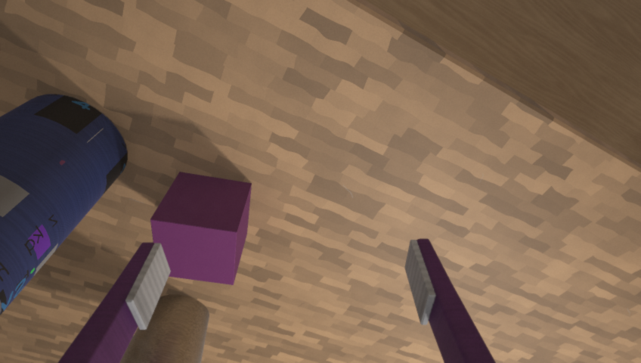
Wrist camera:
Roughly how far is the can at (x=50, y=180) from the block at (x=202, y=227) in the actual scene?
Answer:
7.8 cm
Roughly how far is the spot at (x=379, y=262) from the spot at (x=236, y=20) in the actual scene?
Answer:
21.3 cm
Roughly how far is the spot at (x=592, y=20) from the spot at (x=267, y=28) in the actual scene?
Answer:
123.1 cm
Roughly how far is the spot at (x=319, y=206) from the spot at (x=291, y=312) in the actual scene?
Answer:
13.6 cm
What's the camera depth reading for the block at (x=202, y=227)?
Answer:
20.9 cm
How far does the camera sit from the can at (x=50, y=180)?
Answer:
17.1 cm
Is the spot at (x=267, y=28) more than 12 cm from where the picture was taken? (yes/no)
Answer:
yes
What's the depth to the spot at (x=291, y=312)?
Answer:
34.2 cm
